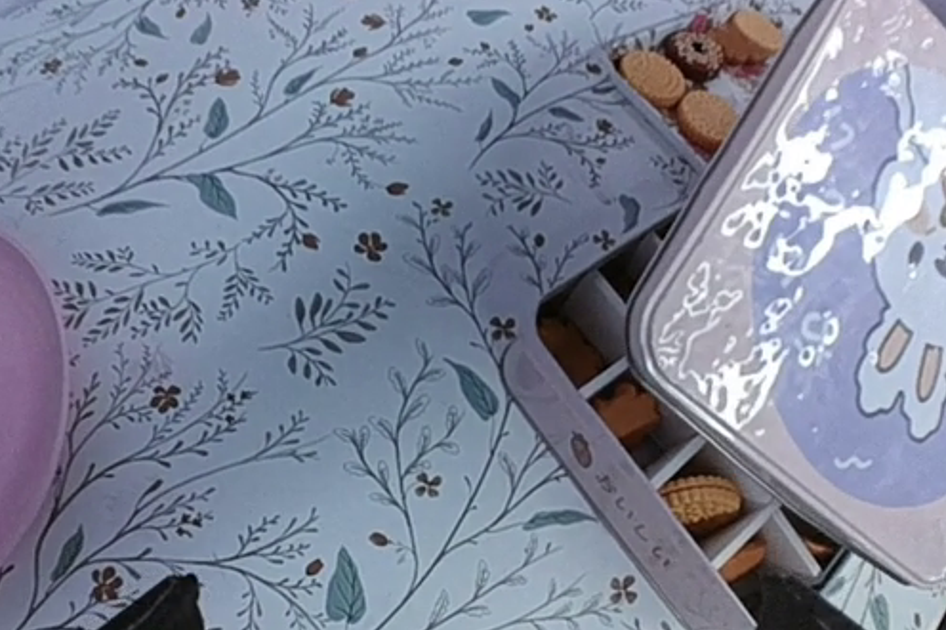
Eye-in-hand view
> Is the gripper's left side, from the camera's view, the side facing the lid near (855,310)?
No.
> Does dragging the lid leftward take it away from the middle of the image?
No.
